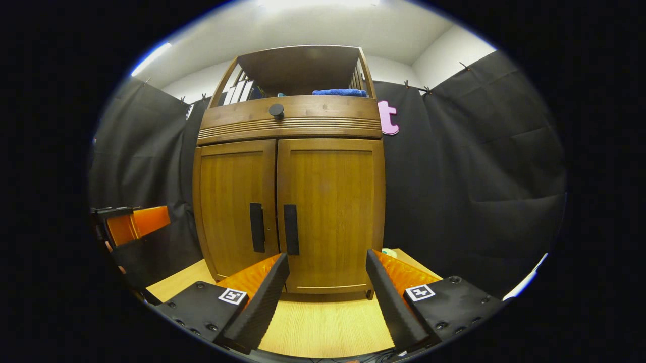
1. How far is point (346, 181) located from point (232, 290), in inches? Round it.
15
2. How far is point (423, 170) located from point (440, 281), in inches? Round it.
45
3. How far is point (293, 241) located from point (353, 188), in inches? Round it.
8
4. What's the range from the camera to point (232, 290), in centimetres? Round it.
7
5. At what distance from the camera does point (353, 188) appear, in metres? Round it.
0.41
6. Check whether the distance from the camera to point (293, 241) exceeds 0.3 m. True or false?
true
